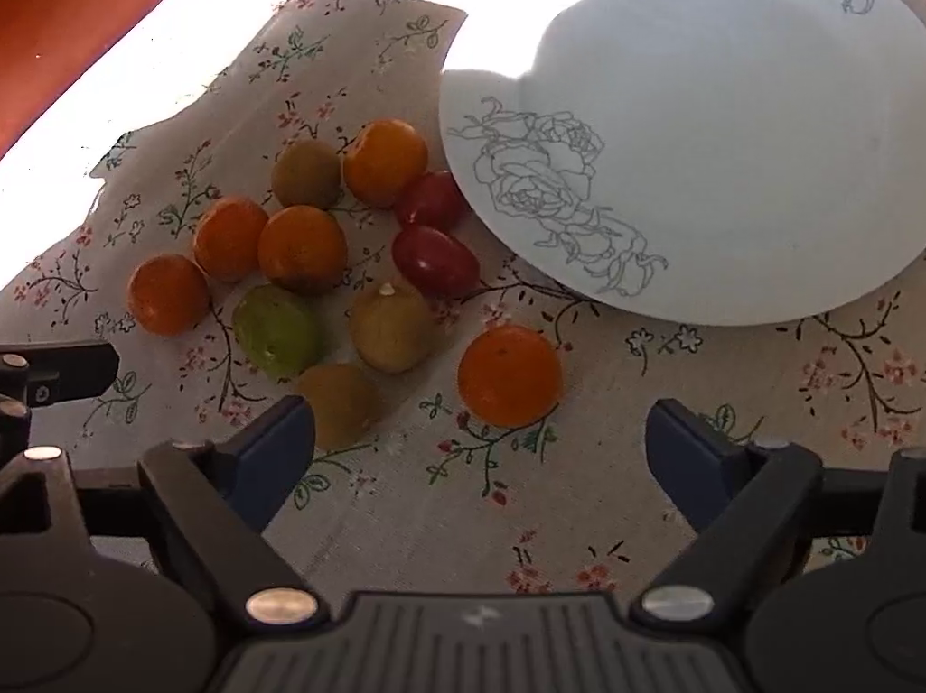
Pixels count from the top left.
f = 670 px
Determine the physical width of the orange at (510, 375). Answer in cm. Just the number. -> 3.0
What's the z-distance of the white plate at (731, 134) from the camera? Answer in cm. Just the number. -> 23.3
